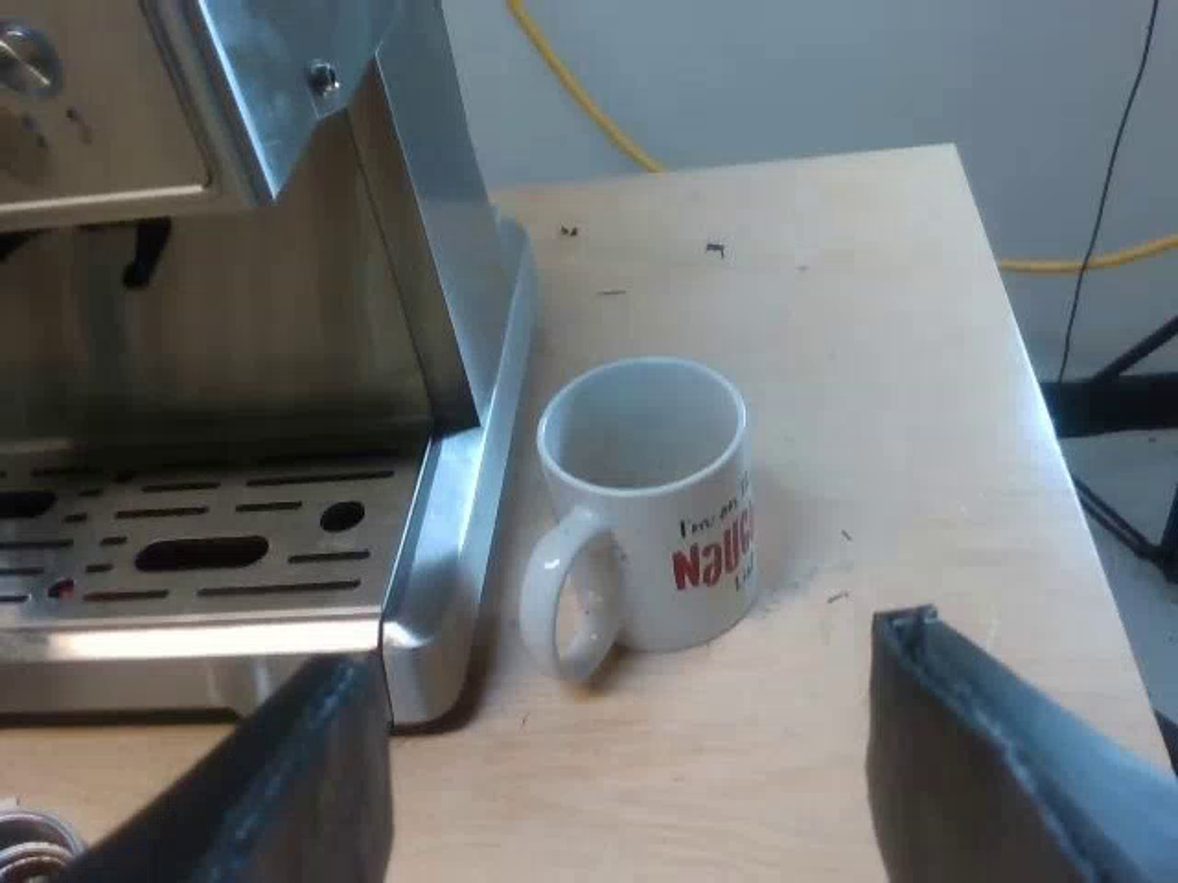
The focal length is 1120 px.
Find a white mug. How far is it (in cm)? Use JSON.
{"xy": [646, 508], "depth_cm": 40.8}
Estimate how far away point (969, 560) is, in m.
0.482
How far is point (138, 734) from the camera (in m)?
0.475
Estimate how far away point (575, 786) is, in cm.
42.8
